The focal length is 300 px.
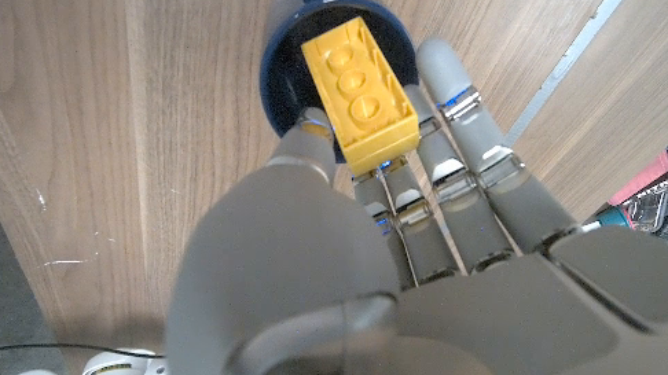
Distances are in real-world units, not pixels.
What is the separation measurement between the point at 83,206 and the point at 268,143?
18.1 cm

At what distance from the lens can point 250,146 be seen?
0.294 m

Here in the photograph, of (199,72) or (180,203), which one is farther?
(180,203)

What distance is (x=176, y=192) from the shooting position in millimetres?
316

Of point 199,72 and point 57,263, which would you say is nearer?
point 199,72

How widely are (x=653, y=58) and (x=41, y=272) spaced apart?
2.235ft

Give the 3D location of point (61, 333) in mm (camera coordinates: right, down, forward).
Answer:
(-353, 177, 432)

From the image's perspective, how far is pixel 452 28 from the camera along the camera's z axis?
24.9cm

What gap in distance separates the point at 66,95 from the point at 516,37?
360 millimetres

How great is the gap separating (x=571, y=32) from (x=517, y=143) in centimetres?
11.2

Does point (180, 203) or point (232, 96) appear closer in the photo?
point (232, 96)

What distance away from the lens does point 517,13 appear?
247 mm

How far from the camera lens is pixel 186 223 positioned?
34.2 centimetres

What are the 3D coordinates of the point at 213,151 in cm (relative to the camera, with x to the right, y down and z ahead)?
(-10.7, -2.9, 29.2)

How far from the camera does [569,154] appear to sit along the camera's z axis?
36.2 cm

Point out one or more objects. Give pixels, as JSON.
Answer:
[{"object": "yellow lego brick", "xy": [359, 92]}]

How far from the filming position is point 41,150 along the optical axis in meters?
0.272

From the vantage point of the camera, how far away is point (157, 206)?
323 millimetres
